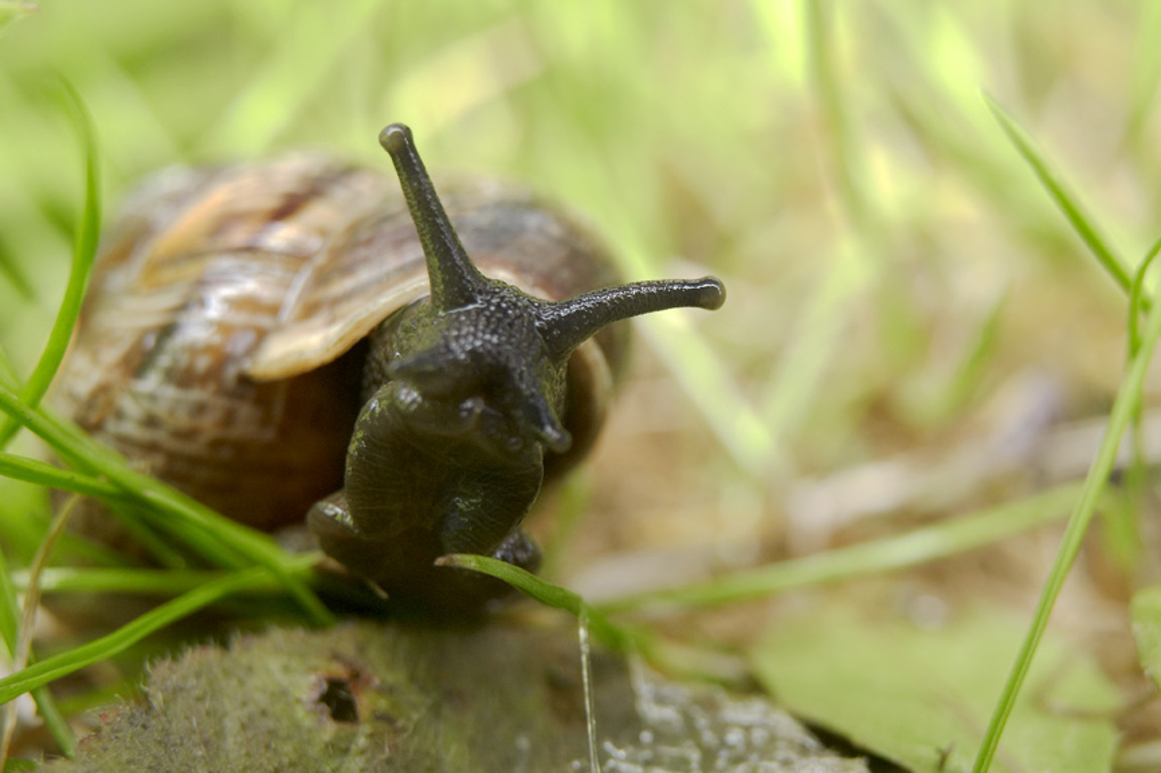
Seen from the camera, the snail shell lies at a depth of 45 mm.
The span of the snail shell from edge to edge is 21 mm.
